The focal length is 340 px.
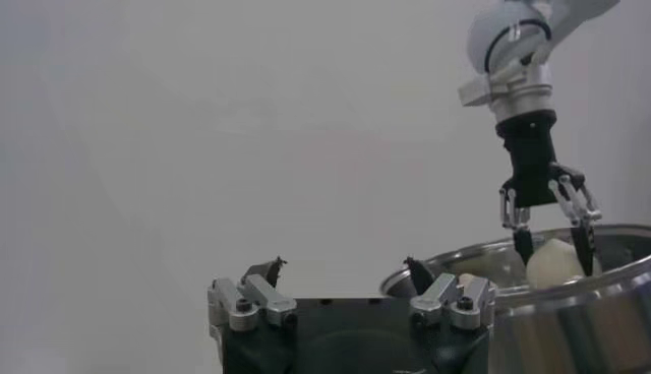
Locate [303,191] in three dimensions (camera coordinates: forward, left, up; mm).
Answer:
(687, 48, -7)

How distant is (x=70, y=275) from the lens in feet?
2.15

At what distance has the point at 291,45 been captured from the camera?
70.4 cm

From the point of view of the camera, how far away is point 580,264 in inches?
14.74

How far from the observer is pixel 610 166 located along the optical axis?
2.378 ft

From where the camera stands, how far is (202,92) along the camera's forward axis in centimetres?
68.6

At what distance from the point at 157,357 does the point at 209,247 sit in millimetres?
238

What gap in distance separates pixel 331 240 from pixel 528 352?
45.5 centimetres

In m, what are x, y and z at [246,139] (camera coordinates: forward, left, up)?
(0.687, 0.165, 0.100)

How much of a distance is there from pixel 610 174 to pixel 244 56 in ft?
2.72

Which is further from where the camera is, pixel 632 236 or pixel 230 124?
pixel 230 124

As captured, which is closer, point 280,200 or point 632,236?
point 632,236

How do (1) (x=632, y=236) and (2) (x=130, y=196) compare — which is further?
(2) (x=130, y=196)

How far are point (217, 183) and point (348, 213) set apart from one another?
0.900 feet

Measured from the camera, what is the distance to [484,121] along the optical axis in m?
0.72

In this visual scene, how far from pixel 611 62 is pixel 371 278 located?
72.7 centimetres

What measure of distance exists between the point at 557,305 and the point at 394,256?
1.455 feet

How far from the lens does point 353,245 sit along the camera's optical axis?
2.246ft

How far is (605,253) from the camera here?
400 mm

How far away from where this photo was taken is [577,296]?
0.24 metres

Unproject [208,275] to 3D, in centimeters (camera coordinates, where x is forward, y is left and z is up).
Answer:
(66.9, 23.9, -17.6)
